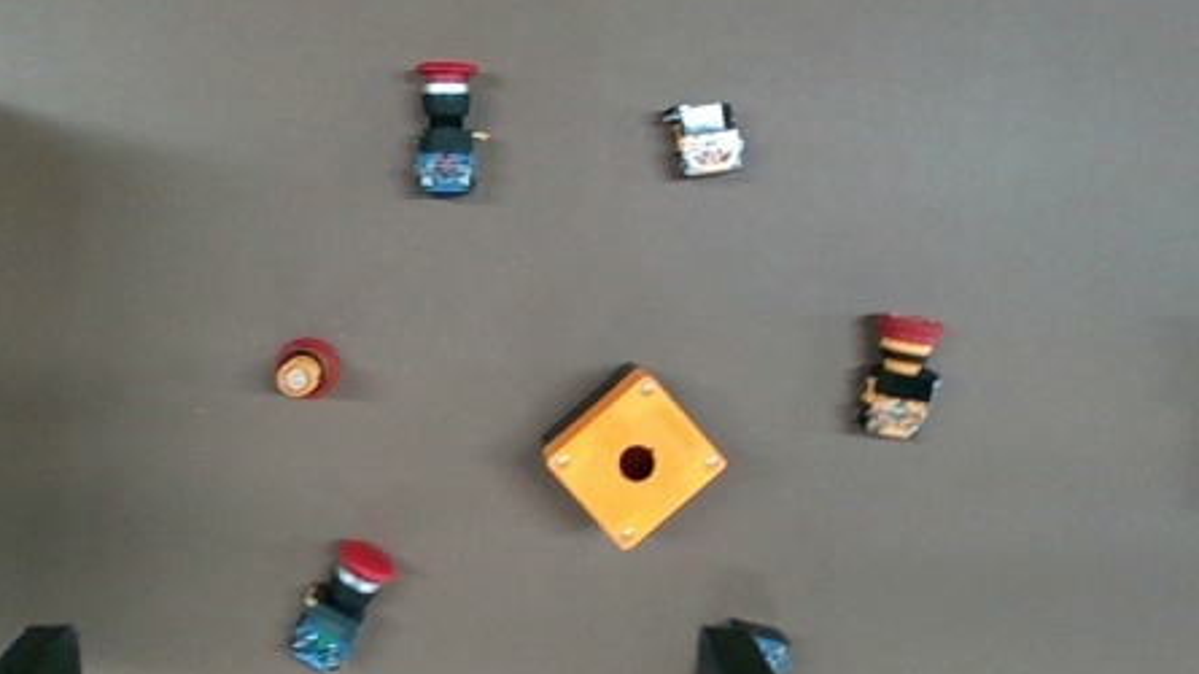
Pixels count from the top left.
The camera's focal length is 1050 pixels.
Side to side, the width of the orange box is about 3.1 in.
